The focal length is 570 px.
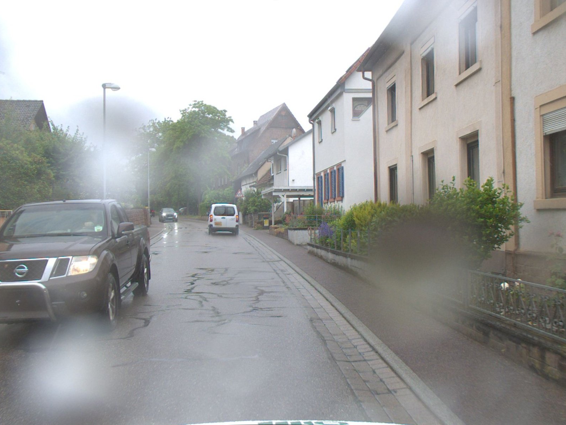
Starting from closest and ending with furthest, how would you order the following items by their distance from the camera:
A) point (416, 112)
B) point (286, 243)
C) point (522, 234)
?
point (522, 234) < point (416, 112) < point (286, 243)

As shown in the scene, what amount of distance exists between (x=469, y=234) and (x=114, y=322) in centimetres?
516

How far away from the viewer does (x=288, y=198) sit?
40872 millimetres

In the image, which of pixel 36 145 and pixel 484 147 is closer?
pixel 484 147

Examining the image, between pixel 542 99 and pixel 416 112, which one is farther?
pixel 416 112

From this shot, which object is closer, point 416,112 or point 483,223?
point 483,223

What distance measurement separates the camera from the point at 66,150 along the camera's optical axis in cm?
2584

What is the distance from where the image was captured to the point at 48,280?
22.0 ft

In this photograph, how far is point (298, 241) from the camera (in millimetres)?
24574

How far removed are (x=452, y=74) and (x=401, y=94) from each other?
4.49 meters

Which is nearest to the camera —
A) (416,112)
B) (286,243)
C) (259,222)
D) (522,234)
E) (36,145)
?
(522,234)

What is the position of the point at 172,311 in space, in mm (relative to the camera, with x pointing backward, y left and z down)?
(-8734, 1696, 1451)

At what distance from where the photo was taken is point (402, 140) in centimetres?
1738

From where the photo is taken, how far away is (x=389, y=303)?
929 cm

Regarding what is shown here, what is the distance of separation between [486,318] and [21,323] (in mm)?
5269

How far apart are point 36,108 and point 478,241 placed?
123ft

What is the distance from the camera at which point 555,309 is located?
16.8 ft

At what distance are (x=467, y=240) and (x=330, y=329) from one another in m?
2.37

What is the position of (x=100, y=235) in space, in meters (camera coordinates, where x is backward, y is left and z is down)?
(-7.85, 2.52, 0.30)

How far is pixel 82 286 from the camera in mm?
6753

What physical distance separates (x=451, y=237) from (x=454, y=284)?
2.73ft

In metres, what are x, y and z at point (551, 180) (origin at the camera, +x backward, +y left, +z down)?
(-8.90, -4.15, -0.47)

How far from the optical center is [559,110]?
334 inches
